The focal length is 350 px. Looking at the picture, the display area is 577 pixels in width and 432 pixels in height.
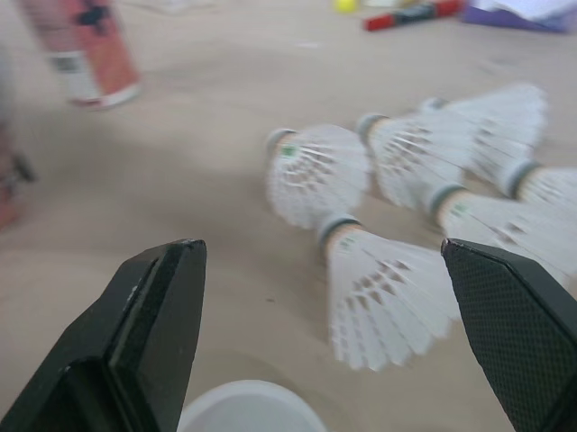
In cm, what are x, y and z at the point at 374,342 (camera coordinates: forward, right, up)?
(15.6, 3.8, -5.5)

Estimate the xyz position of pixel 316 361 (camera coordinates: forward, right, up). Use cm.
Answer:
(15.9, 1.2, -6.5)

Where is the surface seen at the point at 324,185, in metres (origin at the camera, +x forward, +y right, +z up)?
(0.224, 0.022, 0.021)

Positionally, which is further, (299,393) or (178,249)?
(299,393)

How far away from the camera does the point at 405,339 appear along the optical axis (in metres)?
0.152

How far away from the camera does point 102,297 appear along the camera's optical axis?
65mm

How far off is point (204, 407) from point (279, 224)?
4.33 inches

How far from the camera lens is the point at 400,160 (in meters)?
0.240

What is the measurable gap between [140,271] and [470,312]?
0.078m

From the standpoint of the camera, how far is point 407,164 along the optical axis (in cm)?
23.7

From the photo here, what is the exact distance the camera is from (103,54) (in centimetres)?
29.9

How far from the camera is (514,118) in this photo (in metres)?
0.233

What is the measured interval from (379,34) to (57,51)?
36.2 centimetres

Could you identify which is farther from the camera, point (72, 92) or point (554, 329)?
point (72, 92)

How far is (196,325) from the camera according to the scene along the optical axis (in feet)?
0.289

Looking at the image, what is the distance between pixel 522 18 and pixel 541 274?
50.3 cm

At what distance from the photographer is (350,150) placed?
229 mm

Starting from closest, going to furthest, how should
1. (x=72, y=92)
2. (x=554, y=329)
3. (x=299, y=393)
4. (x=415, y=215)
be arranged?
(x=554, y=329)
(x=299, y=393)
(x=415, y=215)
(x=72, y=92)

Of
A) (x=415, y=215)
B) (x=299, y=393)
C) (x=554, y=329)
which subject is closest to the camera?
(x=554, y=329)

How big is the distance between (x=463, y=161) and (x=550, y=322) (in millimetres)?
189

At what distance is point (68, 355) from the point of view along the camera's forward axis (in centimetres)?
5.5

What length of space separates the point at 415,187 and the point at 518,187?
59 mm

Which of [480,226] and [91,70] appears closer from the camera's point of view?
[480,226]
